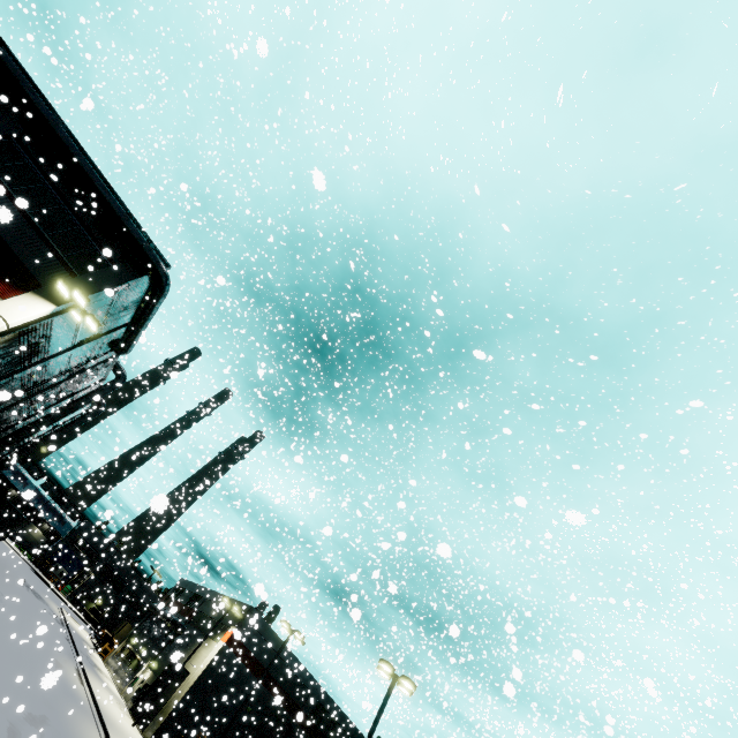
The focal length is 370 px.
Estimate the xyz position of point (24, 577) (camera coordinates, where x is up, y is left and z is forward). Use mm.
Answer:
(-26722, 44192, 47375)

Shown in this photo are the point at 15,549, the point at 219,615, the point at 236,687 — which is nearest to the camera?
the point at 236,687

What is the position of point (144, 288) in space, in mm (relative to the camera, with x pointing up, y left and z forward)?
(4697, 13144, 21625)

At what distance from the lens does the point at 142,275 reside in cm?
1920

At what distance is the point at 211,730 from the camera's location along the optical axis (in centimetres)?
3116

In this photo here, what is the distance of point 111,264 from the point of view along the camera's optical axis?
60.9 feet

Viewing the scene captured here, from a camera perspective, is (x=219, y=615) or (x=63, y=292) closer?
(x=63, y=292)

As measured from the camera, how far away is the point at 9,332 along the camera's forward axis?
14555mm

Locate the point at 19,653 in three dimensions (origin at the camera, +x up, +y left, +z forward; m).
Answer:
(-16.01, 19.71, 20.78)

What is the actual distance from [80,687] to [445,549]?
3670 centimetres

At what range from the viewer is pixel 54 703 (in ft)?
62.4

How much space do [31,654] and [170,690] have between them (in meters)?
15.3

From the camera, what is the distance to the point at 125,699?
35.1 meters

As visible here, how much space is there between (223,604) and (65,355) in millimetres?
23102

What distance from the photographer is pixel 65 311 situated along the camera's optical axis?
15930 mm

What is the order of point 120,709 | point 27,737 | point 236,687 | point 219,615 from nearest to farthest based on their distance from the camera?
point 27,737 < point 120,709 < point 236,687 < point 219,615

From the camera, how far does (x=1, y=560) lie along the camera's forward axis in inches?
1660

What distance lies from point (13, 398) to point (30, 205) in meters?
15.4

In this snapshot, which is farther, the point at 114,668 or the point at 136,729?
the point at 114,668

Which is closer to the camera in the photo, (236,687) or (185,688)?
(185,688)

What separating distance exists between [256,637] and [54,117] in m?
41.9

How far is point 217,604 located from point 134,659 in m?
11.3

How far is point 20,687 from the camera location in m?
16.9
